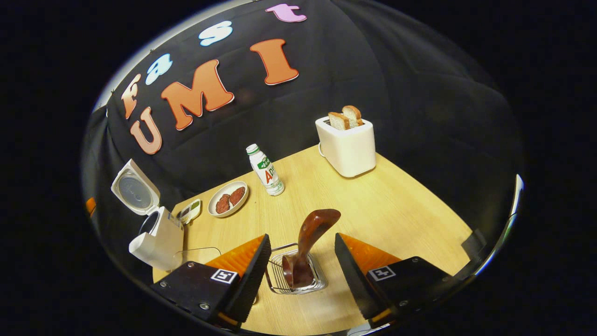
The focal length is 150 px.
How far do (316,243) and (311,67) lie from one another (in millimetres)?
752

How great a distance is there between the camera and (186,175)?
27.84 inches

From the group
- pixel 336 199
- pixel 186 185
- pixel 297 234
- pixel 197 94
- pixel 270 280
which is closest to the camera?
pixel 270 280

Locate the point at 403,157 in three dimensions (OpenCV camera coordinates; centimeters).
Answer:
(62.8, -9.5, 74.2)

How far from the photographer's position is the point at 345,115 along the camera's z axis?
40.3 centimetres

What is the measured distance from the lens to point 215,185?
791 millimetres

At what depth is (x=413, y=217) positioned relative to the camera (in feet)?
0.776

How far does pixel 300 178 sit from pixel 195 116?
611mm

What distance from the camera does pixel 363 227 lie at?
0.276 meters

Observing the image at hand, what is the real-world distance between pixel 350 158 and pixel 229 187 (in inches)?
20.56

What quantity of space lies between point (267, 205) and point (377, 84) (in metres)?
0.836

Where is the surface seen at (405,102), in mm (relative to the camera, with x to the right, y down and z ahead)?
(532, -394, 533)

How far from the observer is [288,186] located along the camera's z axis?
500mm

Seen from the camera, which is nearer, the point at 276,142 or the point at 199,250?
the point at 199,250

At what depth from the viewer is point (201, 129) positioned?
59.3 centimetres

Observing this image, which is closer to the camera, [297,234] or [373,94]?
[297,234]

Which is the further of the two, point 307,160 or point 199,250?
point 307,160

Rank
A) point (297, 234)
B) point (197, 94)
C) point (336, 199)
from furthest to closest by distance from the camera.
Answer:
point (197, 94) > point (336, 199) > point (297, 234)

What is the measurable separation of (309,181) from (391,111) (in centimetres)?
67.0

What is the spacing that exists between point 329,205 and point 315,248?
0.438ft

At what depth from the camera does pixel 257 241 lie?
12.3cm

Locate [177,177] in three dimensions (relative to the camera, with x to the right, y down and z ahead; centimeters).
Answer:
(-75.4, 4.0, 68.9)

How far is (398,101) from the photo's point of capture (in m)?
0.572
